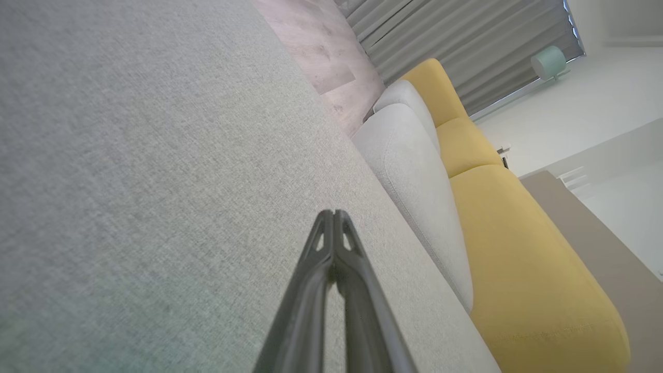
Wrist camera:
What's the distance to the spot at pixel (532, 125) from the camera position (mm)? 2138 mm.
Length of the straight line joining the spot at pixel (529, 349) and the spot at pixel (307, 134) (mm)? About 859 mm.
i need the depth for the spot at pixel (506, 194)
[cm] Roughly 118.6 cm.
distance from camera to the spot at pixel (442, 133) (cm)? It's about 234.7 cm away.
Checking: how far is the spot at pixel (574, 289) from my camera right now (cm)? Close to 68.6 cm.
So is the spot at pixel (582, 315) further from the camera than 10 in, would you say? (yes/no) Yes
